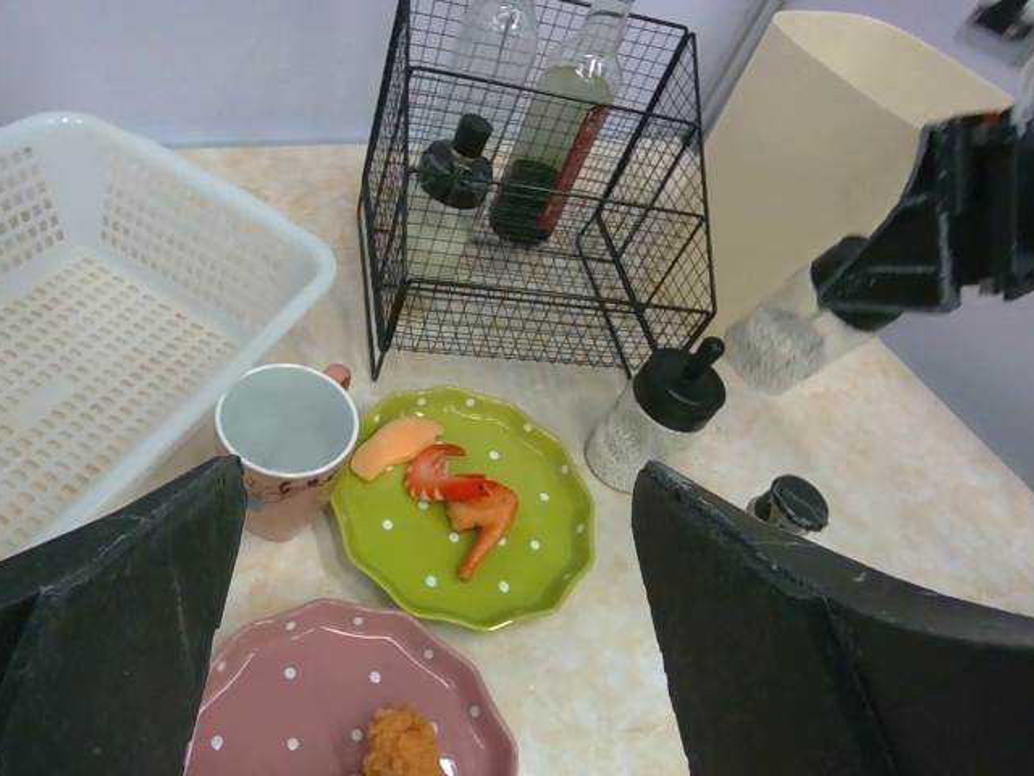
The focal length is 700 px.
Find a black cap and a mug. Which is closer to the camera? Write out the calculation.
Black cap: pixel (679, 387), depth ≈ 49.2 cm
Mug: pixel (285, 413), depth ≈ 44.5 cm
Compare the depths: 44.5 < 49.2
Closer: mug
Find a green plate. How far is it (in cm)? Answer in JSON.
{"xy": [403, 545], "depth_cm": 47.5}
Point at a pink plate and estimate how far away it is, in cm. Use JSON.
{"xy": [336, 658], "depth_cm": 41.5}
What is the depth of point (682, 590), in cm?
11.7
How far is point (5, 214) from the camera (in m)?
0.51
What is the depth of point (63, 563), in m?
0.09
